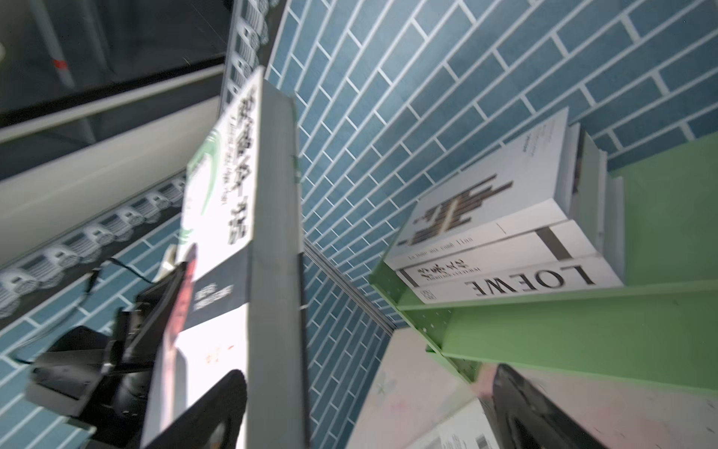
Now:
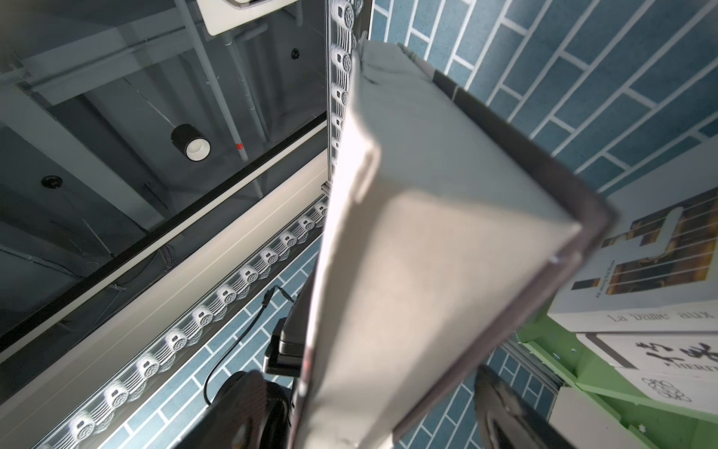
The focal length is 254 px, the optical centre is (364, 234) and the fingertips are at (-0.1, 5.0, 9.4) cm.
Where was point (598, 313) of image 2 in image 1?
[405, 256]
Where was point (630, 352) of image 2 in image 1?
[415, 276]
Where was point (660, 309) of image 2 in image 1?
[424, 250]
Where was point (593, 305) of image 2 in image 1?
[403, 252]
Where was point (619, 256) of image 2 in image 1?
[417, 228]
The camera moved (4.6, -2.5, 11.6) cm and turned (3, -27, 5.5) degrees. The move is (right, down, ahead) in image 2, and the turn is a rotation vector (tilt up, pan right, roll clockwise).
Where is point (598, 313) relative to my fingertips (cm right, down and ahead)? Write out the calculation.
Same point in image 1: (405, 256)
Lens distortion: small, but non-square pixels can throw off triangulation
Estimated depth ≈ 21.2 cm
Right of the camera ≈ 19.6 cm
Down from the camera ≈ 6.1 cm
From the fingertips = (right, down, depth) - fingertips = (19.6, 6.1, 21.2) - (-0.1, 5.0, 9.4) = (19.7, 1.1, 11.8) cm
Is that point where the fingertips would close? no
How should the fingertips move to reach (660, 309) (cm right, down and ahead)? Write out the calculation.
Same point in image 1: (424, 250)
Lens distortion: small
Corrected for the turn = (424, 250) rotated by (-3, 27, -5.5) degrees = (583, 256)
Parallax in x = 583 - 660 = -77 px
Pixels from centre = 583 - 364 = 219 px
Depth = (focal length * move right - pixels from centre * move ahead) / parallax = (254 * 4.6 - 219 * 11.6) / (-77) = (1168.4 - 2540.4) / (-77) = -1372 / (-77) = 17.8 cm
Right of the camera ≈ 20.8 cm
Down from the camera ≈ 4.8 cm
From the fingertips = (right, down, depth) - fingertips = (20.8, 4.8, 17.8) - (-0.1, 5.0, 9.4) = (20.9, -0.2, 8.4) cm
Is that point where the fingertips would close? no
